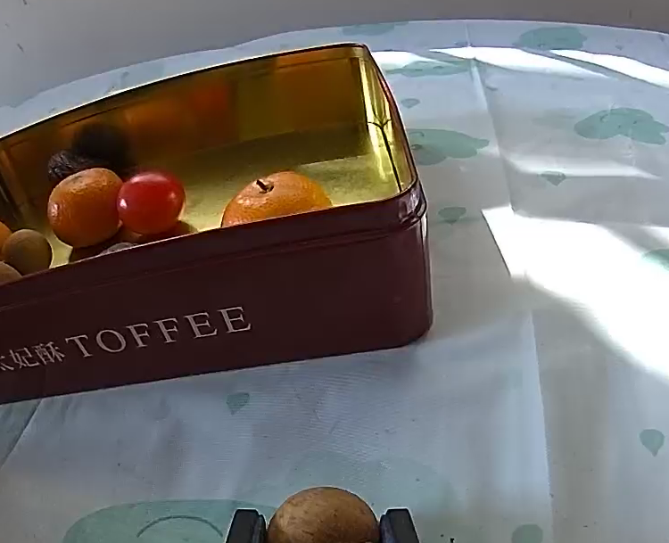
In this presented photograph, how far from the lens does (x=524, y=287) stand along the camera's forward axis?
0.594 ft

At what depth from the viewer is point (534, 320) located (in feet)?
0.552

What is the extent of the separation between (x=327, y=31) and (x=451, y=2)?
0.184 metres

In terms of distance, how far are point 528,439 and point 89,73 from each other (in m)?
0.757

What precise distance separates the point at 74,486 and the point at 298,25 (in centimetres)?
59.6

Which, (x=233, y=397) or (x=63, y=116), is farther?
(x=63, y=116)

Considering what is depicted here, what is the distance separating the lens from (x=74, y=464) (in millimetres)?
150

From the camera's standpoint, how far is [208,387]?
0.168 meters

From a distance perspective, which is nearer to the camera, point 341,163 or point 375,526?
point 375,526

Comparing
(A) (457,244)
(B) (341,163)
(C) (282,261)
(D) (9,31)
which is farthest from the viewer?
(D) (9,31)

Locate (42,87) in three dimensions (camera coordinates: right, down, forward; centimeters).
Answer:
(-42.6, -29.7, 71.2)

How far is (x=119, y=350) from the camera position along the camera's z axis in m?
0.164

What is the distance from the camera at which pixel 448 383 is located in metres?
0.154

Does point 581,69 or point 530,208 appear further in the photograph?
point 581,69

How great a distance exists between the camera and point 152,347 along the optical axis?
6.48 inches

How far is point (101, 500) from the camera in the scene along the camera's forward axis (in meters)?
0.139

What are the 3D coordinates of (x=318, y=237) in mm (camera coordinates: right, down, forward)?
(-4, -9, 144)

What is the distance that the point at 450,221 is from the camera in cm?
21.7

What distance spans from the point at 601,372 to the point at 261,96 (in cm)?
22.3

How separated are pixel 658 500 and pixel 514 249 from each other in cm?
10.8

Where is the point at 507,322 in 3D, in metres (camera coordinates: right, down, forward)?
(0.055, 0.015, 0.170)

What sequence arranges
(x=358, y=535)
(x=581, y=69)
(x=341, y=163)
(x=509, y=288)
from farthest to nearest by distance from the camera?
(x=581, y=69), (x=341, y=163), (x=509, y=288), (x=358, y=535)

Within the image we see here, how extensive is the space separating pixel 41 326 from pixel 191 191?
13.3cm
